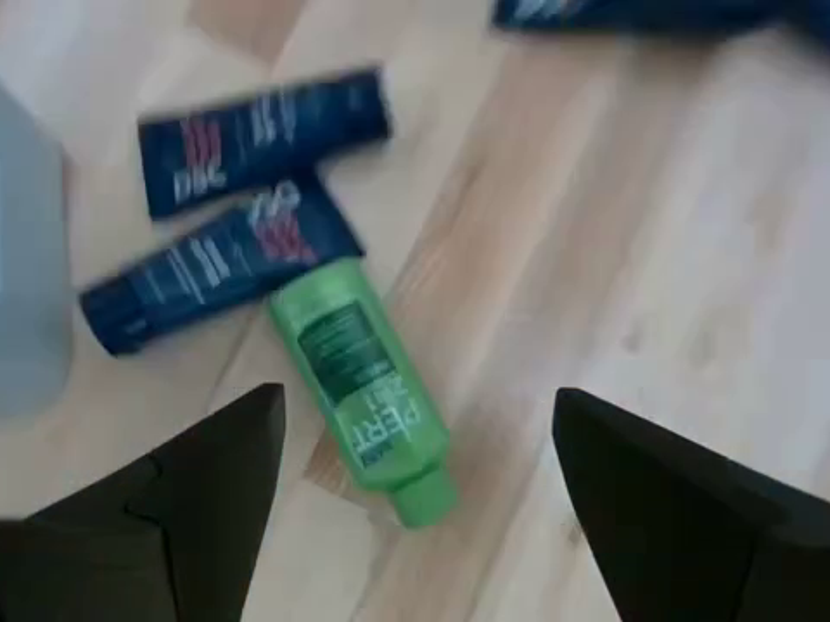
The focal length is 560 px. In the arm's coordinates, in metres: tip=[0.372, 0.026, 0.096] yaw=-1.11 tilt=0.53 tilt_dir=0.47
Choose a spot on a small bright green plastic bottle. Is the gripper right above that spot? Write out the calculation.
Small bright green plastic bottle: pixel (363, 393)
Spot straight below the gripper: (399, 409)
Gap right in the image ≈ -0.012 m
Gap up in the image ≈ 0.005 m
Image right, in the arm's axes = (cos(yaw), sin(yaw)) = (cos(-1.11), sin(-1.11)) = (0.445, -0.896)
Image up, in the arm's axes = (-sin(yaw), cos(yaw)) = (0.896, 0.445)
Move = gap right × image right + gap up × image up = -0.012 × (0.445, -0.896) + 0.005 × (0.896, 0.445) = (-0.001, 0.013) m
Goal = tip + move = (0.372, 0.026) + (-0.001, 0.013) = (0.371, 0.039) m
Distance to move = √((-0.001)² + 0.013²) = 0.013 m
Lined up (within 0.02 m)? 0.013 < 0.02, so yes
